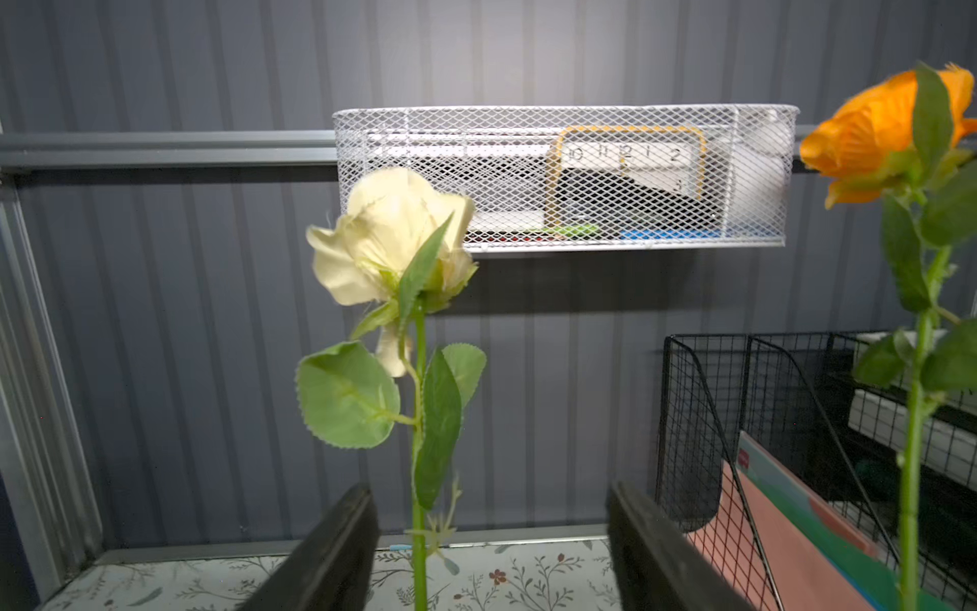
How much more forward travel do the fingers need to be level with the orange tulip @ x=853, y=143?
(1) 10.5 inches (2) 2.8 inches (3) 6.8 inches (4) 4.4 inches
3

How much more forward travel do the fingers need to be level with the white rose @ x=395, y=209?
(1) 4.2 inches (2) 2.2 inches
1

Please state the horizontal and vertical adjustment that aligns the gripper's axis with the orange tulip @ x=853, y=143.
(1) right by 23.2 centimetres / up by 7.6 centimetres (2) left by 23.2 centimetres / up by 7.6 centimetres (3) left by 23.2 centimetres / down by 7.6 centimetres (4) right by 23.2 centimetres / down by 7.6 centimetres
1

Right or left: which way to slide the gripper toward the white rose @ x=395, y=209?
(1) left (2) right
1

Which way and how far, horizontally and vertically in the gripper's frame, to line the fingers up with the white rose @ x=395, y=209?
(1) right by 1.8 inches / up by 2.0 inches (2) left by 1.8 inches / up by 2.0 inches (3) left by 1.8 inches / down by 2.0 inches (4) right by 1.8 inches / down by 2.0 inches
2

